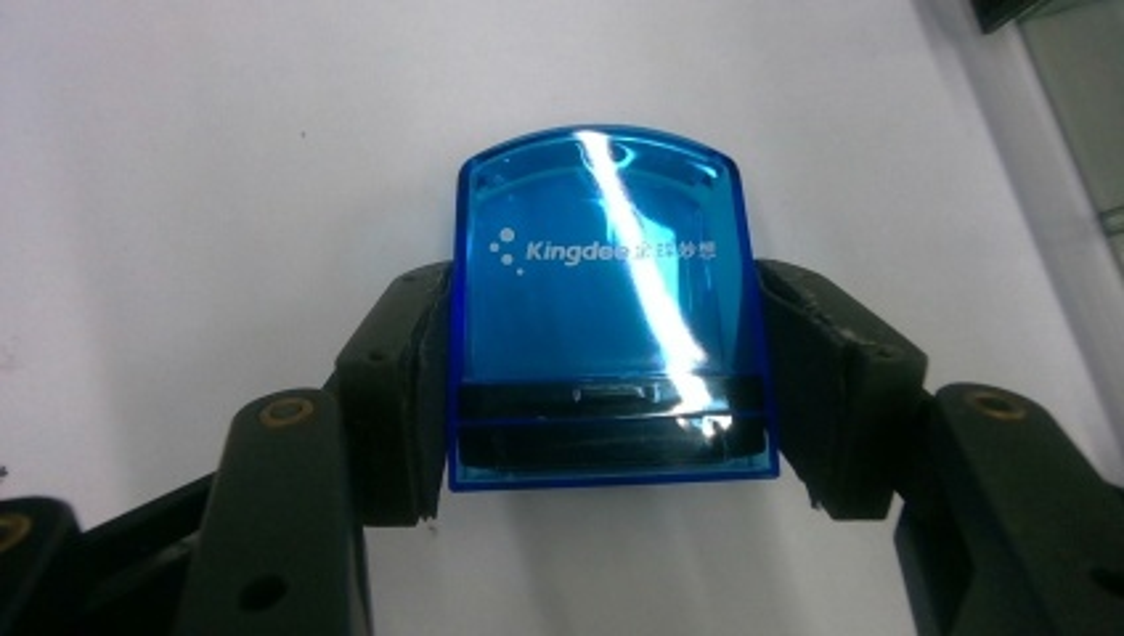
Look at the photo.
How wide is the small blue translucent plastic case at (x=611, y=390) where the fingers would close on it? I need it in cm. 4.7
